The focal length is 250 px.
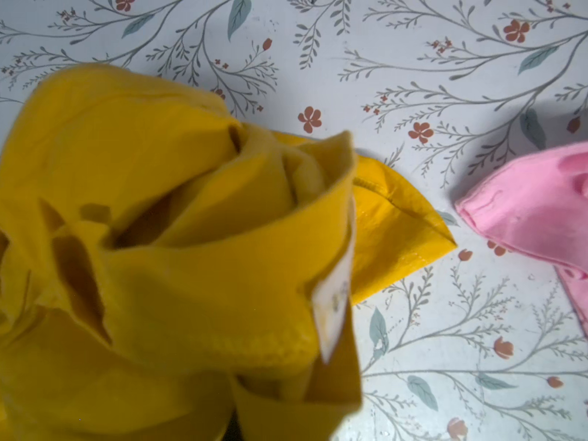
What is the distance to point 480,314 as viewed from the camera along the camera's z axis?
163 millimetres

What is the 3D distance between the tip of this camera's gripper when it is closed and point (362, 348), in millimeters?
89

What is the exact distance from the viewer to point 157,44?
18.1 centimetres

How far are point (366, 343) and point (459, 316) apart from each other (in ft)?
0.194

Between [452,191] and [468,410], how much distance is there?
125 millimetres

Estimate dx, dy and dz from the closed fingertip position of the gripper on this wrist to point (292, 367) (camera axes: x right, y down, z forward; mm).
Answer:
(9, -9, -18)

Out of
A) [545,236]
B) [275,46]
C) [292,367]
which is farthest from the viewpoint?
[275,46]

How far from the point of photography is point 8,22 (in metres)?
0.183

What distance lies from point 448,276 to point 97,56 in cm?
29.4

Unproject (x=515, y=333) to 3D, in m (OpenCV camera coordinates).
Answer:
(0.132, 0.064, 0.162)

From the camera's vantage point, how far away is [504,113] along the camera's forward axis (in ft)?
0.572

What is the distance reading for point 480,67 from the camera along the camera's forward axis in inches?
6.98

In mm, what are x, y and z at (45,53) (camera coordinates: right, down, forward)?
(-200, -126, 181)

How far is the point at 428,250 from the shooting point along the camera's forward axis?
162mm

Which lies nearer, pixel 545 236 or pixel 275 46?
pixel 545 236

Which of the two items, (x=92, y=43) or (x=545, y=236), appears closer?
(x=545, y=236)

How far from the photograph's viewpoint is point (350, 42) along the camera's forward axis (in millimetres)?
179

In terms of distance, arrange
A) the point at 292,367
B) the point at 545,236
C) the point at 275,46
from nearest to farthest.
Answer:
the point at 292,367 → the point at 545,236 → the point at 275,46

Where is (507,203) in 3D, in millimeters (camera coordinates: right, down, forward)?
(127, -10, 161)

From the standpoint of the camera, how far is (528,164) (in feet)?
0.493

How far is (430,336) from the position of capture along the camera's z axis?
16.2cm

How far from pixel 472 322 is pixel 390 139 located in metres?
0.119

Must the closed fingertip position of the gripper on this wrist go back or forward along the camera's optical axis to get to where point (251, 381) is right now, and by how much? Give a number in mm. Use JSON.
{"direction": "back", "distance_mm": 20}

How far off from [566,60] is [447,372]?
0.665 feet

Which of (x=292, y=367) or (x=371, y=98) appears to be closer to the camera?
(x=292, y=367)

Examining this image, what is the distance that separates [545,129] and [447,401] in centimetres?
17.1

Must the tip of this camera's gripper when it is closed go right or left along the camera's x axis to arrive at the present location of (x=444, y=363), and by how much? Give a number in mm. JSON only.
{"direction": "right", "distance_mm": 101}
